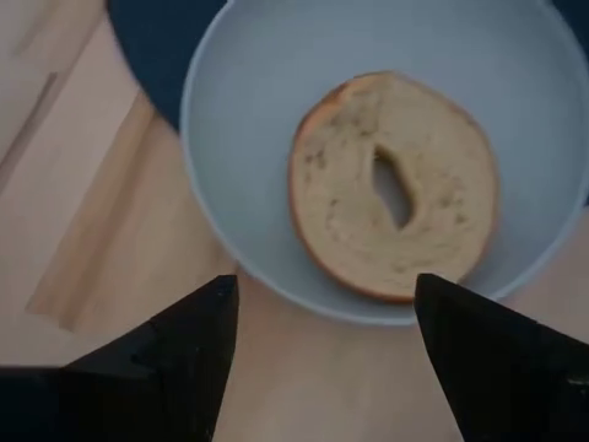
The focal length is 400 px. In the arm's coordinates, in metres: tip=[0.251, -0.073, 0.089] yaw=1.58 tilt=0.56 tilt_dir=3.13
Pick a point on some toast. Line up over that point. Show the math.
Toast: pixel (395, 184)
Going straight down, the gripper lands at: (319, 300)
Offset right in the picture ≈ 0.039 m
Offset up in the picture ≈ 0.055 m
Picture right, in the arm's axes = (cos(yaw), sin(yaw)) = (cos(1.58), sin(1.58)) = (-0.009, 1.000)
Picture up, in the arm's axes = (-sin(yaw), cos(yaw)) = (-1.000, -0.009)
Move = offset right × picture right + offset up × picture up = 0.039 × (-0.009, 1.000) + 0.055 × (-1.000, -0.009) = (-0.055, 0.039) m
Target = tip + move = (0.251, -0.073) + (-0.055, 0.039) = (0.196, -0.034) m
Length of the move = √((-0.055)² + 0.039²) = 0.067 m
Already lined up (within 0.02 m)? 0.067 ≥ 0.02, so no
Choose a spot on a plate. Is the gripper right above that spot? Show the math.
Plate: pixel (258, 146)
Going straight down, the gripper lands at: (319, 300)
Offset right in the picture ≈ -0.030 m
Offset up in the picture ≈ 0.080 m
Picture right, in the arm's axes = (cos(yaw), sin(yaw)) = (cos(1.58), sin(1.58)) = (-0.009, 1.000)
Picture up, in the arm's axes = (-sin(yaw), cos(yaw)) = (-1.000, -0.009)
Move = offset right × picture right + offset up × picture up = -0.030 × (-0.009, 1.000) + 0.080 × (-1.000, -0.009) = (-0.080, -0.031) m
Target = tip + move = (0.251, -0.073) + (-0.080, -0.031) = (0.171, -0.104) m
Length of the move = √((-0.080)² + (-0.031)²) = 0.086 m
Lined up (within 0.02 m)? 0.086 ≥ 0.02, so no
